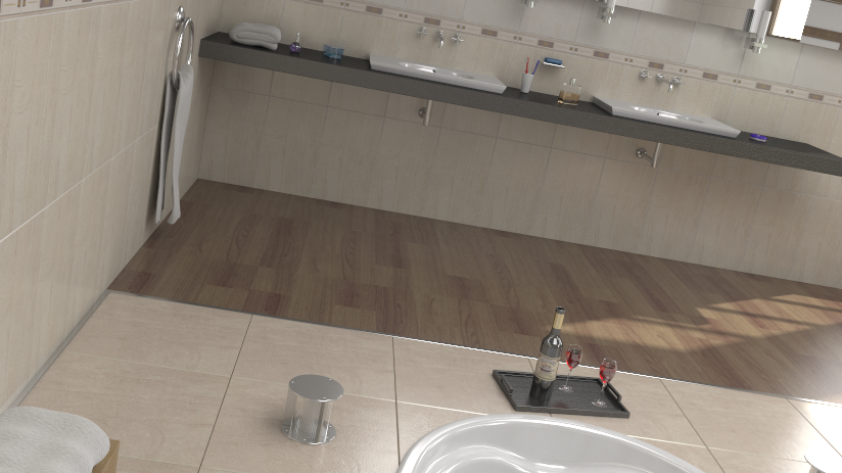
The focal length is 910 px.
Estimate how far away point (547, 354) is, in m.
2.907
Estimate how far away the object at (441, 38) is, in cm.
459.2
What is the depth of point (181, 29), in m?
3.554
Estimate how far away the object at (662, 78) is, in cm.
472.5
